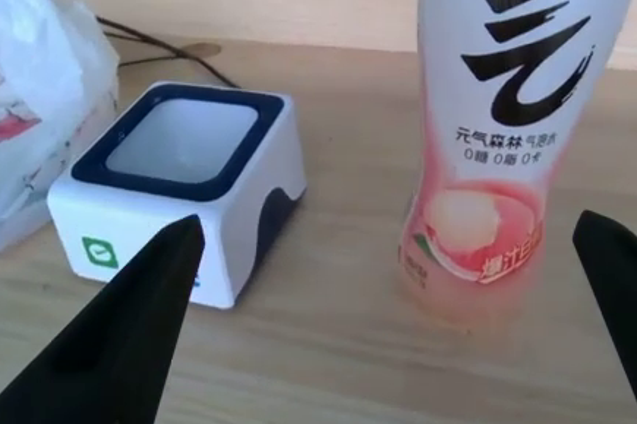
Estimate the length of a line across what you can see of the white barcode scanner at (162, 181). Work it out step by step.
Physical size ~ 10.9 cm
Edges: (76, 162), (290, 210)
Apparent size = sqrt((290 - 76)**2 + (210 - 162)**2) = 219 px
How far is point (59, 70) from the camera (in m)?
0.358
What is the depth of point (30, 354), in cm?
21.8
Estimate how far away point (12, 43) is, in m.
0.370
